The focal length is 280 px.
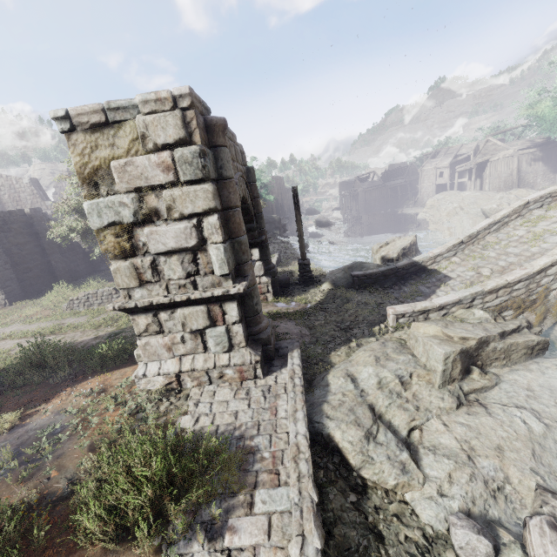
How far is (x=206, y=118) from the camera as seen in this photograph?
553 cm

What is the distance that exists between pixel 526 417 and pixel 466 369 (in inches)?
54.4

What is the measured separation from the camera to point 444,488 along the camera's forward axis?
14.3 feet

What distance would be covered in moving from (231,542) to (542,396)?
276 inches

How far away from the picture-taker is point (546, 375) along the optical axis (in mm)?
6750

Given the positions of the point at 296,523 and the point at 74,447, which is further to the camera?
the point at 74,447

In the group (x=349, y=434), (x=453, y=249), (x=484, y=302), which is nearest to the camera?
(x=349, y=434)

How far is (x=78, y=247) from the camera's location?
83.7 feet

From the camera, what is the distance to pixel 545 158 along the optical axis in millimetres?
34969

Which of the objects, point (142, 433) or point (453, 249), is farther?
point (453, 249)

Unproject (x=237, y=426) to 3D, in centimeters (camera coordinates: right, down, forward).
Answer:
(-79, 283, 534)

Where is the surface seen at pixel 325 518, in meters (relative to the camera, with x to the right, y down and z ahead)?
(0.67, 3.43, 3.99)

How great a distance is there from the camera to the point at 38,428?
578cm

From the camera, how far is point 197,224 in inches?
222

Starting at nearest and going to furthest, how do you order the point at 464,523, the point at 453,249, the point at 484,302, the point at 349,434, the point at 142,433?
the point at 464,523 → the point at 349,434 → the point at 142,433 → the point at 484,302 → the point at 453,249

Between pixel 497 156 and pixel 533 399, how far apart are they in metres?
44.7

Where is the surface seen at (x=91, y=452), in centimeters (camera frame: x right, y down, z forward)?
(-337, 315, 503)

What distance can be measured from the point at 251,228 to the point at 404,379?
747 centimetres

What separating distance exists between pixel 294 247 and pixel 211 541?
1106 inches

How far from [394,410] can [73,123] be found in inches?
327

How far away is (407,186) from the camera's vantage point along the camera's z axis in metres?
64.2

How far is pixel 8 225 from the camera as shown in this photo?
18562 millimetres

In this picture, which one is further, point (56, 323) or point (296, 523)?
point (56, 323)
